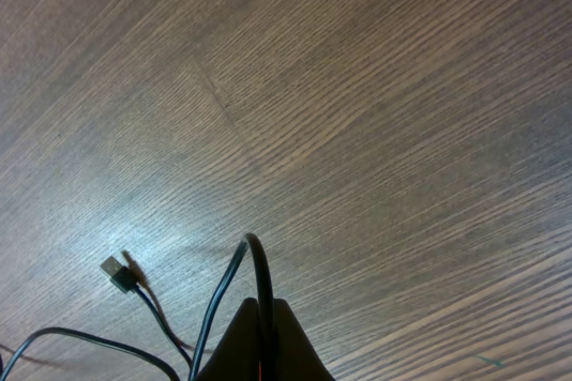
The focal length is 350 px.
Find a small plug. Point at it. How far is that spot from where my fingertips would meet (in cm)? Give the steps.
Where the fingertips would meet: pixel (266, 314), depth ≈ 9.5 cm
Small plug: pixel (123, 278), depth ≈ 26.0 cm
Ahead = object depth - fingertip depth = 26.0 - 9.5 = 16.5 cm
Right of the fingertips ≈ -10.7 cm
Down from the fingertips ≈ 3.4 cm
Total distance = sqrt(ahead^2 + right^2 + down^2) = sqrt(16.5^2 + (-10.7)^2 + 3.4^2) = 20.0 cm
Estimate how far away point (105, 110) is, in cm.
25.8
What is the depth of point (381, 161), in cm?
20.6
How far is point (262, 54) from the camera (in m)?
0.221
